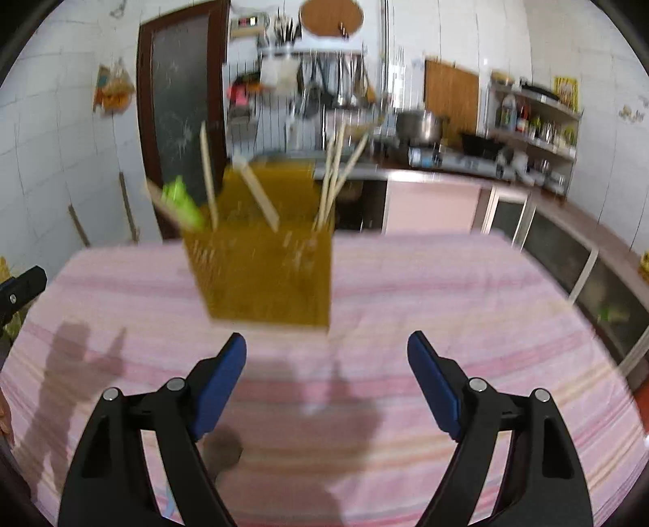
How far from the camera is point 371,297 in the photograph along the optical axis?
0.322 metres

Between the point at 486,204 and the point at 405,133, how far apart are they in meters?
0.549

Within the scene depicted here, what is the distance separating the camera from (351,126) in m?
1.258

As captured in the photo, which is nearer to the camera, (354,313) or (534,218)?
(354,313)

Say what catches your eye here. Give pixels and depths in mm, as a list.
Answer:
- holder (264, 276): 241 mm

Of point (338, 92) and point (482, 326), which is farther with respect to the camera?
point (338, 92)

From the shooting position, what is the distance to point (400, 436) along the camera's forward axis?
17.4cm

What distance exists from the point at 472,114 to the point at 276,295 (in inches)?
70.68

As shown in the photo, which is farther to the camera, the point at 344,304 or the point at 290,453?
the point at 344,304

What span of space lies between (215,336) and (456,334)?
0.946 ft

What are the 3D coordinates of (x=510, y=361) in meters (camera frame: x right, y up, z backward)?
(0.218, -0.113, -0.219)

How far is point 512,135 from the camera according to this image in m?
1.176

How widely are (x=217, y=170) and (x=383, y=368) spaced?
1.549m

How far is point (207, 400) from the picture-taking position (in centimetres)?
6.9

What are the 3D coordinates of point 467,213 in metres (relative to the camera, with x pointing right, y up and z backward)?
(0.749, 0.278, -1.151)

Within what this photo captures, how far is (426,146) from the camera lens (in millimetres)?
1036

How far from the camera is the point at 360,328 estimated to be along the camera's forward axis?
0.920ft

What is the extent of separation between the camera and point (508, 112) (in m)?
1.102
